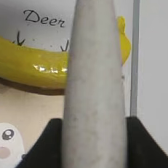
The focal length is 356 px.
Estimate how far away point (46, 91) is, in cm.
36.9
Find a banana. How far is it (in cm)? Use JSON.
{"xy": [10, 59], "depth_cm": 33.9}
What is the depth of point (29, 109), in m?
0.358
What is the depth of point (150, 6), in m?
0.447
